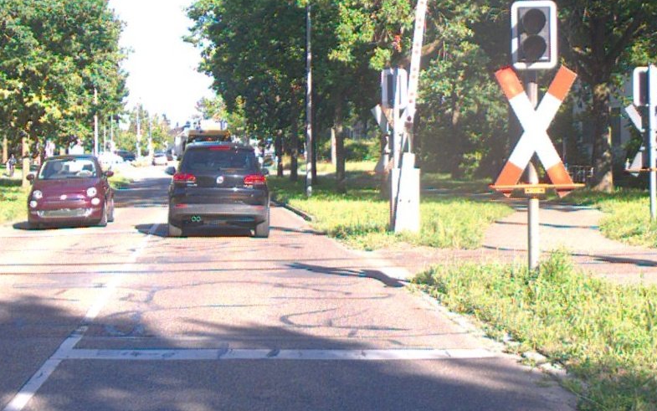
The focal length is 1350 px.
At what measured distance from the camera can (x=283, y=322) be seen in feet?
39.6

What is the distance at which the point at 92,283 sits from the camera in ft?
52.2

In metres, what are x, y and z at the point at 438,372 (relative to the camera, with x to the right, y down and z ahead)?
(0.74, 1.07, 9.16)

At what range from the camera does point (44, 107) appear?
2303 inches

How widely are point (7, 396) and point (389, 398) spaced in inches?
92.5

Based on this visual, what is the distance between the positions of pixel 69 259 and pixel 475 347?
32.2ft

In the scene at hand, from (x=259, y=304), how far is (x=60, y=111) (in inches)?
1758

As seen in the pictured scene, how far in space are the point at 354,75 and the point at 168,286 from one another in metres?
36.4

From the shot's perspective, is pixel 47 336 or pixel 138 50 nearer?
pixel 47 336

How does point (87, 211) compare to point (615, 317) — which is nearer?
point (615, 317)

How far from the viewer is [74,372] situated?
9.22 metres

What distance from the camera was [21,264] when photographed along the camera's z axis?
731 inches

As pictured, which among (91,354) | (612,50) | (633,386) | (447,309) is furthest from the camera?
(612,50)

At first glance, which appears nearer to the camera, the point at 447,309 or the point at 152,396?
the point at 152,396

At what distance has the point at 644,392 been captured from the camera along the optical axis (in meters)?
8.09

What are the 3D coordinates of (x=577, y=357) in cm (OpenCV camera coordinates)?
(175, 102, 966)

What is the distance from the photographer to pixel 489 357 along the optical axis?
33.0 feet

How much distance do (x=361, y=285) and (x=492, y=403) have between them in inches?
282

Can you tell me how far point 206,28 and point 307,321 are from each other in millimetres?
36873

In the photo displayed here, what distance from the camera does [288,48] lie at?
156 feet

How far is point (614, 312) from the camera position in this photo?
1076 cm

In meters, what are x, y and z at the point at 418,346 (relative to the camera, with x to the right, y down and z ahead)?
(0.69, 1.04, 10.51)

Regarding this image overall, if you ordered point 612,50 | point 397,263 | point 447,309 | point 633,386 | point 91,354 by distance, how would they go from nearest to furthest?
point 633,386 < point 91,354 < point 447,309 < point 397,263 < point 612,50
